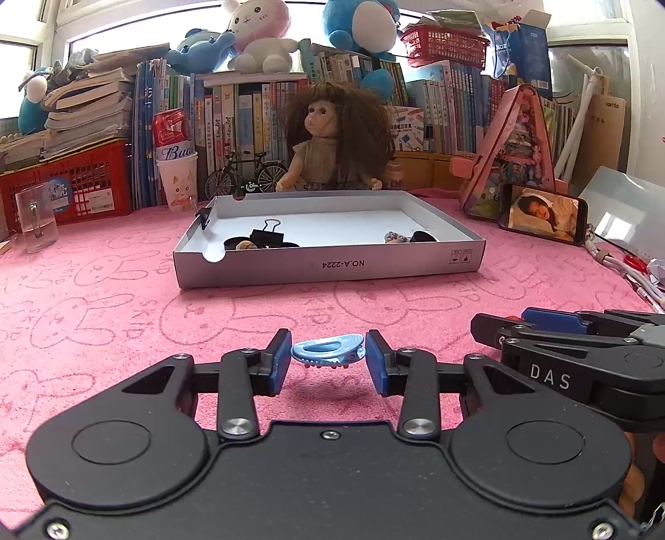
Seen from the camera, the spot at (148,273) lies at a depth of 285 millimetres.
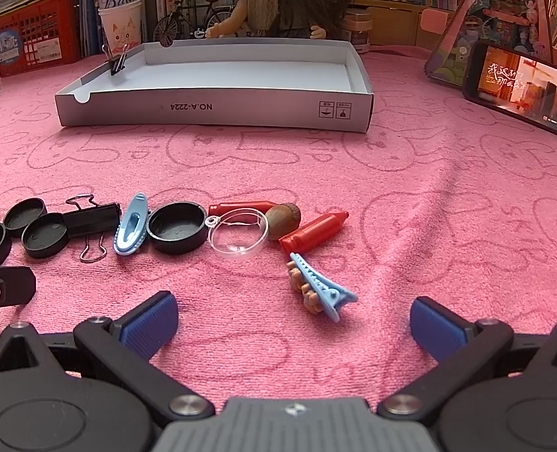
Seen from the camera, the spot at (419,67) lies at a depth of 501 millimetres.
